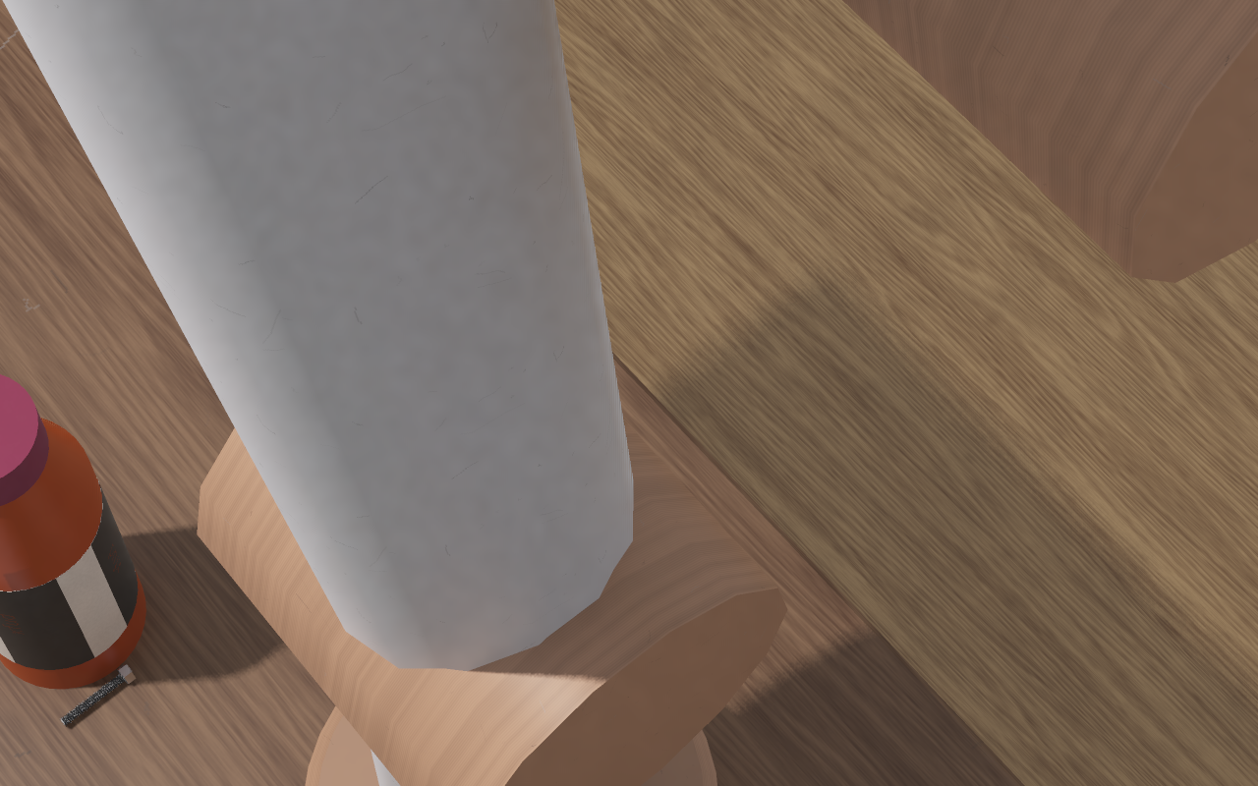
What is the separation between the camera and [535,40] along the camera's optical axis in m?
0.292

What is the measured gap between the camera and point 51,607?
2.049 feet

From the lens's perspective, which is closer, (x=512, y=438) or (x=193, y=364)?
(x=512, y=438)

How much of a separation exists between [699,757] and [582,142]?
1.218 m

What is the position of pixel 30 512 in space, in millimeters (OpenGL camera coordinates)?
(-143, -29, -592)

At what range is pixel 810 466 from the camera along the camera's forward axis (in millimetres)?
1700

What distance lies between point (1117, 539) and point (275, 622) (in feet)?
4.137

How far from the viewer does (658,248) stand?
1777mm

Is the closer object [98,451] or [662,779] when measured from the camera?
[662,779]

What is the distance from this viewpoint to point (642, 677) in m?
0.454

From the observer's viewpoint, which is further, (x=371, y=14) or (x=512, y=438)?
(x=512, y=438)

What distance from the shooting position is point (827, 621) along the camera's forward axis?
0.685 m

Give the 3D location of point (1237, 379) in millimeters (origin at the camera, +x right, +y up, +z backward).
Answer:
(428, 9, -1735)

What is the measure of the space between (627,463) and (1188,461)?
1317mm

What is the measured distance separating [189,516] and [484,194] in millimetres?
415

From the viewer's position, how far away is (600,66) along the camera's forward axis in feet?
6.060

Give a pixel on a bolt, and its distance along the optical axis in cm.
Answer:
(102, 691), 66.9 cm

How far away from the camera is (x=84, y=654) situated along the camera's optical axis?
65.6 centimetres
